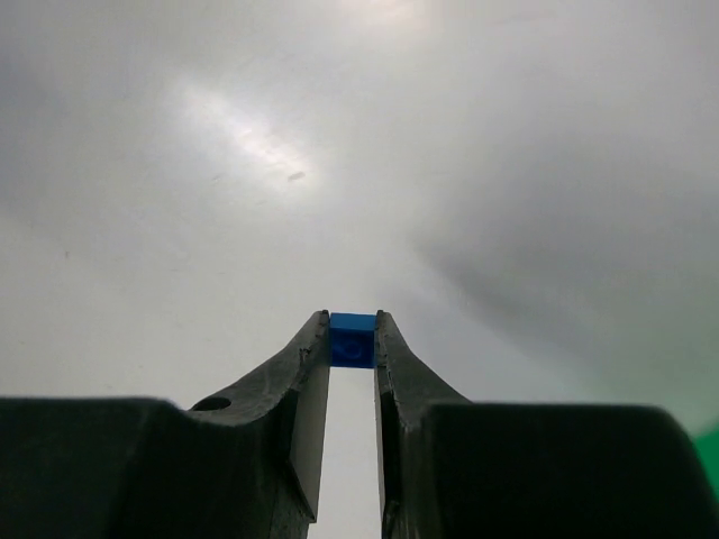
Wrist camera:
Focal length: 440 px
Is distance camera to pixel x=426, y=301 smaller than 16cm?
No

Tell me how far into the scene the small blue brick near x=353, y=340 sits, measured from the camera. Give it in cm. Number only.
11.4

Range to pixel x=134, y=122? Give it in cm. Number only.
20.8

What distance is pixel x=418, y=235 from the camera at? Give it in cm. Number only.
20.8

Quick one: depth of pixel x=510, y=253? Give it in cm. Number only.
20.5

How far does the camera sit from pixel x=360, y=335? Give it in cm. Number only.
11.8

Guess how far pixel x=205, y=233 is from the lens. Give it in cm. Number only.
22.4

What's the depth of pixel x=624, y=354 in this frame? Give it in cm. Number only.
21.6

